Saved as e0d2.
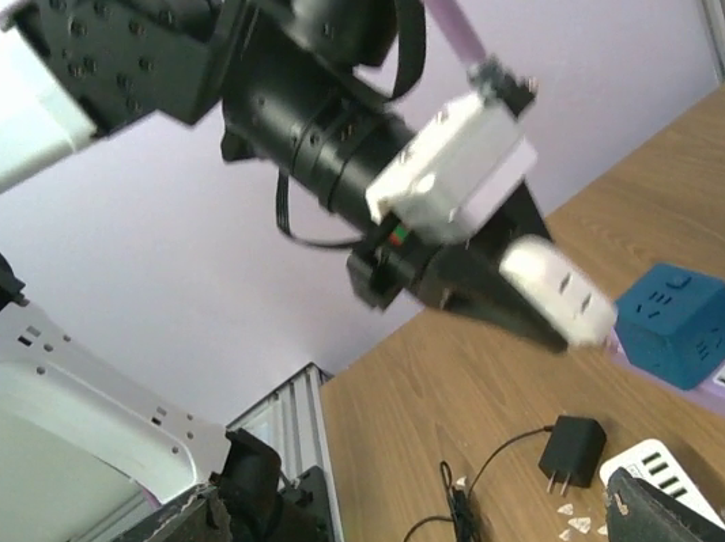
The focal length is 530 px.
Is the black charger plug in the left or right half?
right
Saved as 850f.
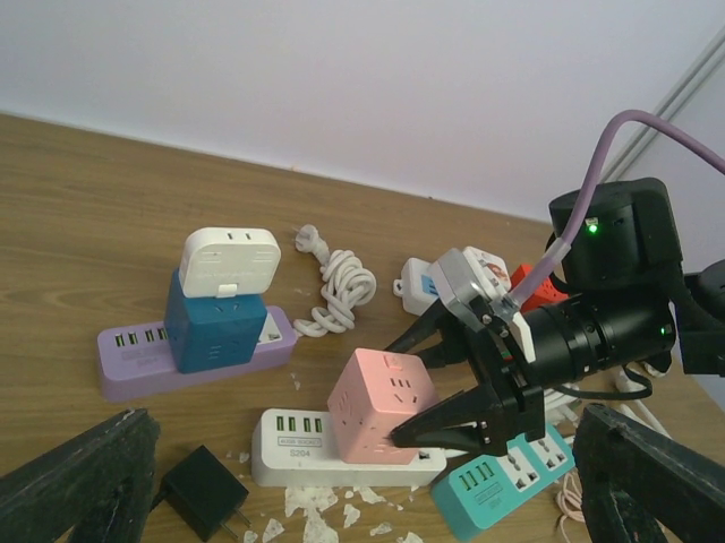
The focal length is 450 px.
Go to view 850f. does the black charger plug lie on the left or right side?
left
